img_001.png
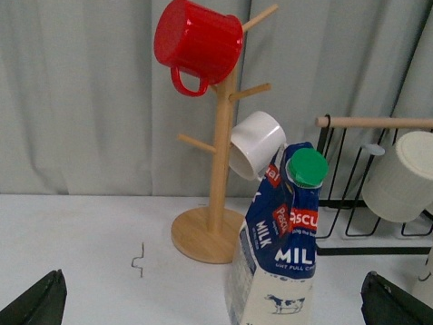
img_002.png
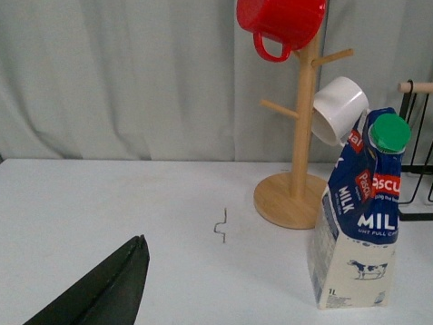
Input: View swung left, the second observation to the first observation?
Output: No.
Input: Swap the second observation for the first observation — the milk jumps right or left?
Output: Left.
